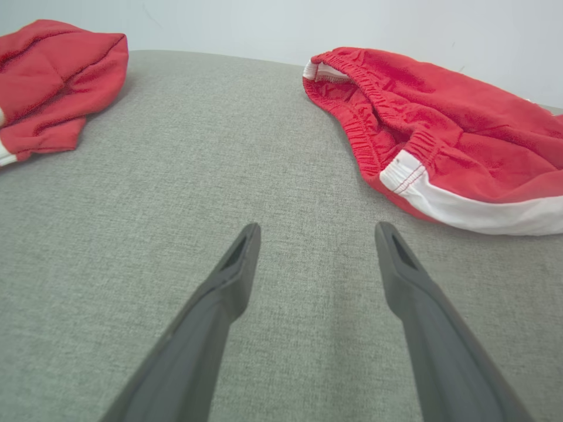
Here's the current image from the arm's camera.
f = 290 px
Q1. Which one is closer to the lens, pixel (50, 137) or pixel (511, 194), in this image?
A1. pixel (511, 194)

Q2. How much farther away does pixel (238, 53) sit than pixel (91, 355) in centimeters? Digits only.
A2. 42.3

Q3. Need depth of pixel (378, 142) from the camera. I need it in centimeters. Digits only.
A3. 21.8

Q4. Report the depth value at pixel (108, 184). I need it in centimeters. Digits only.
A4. 20.4

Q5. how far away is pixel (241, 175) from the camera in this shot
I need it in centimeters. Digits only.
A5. 20.8

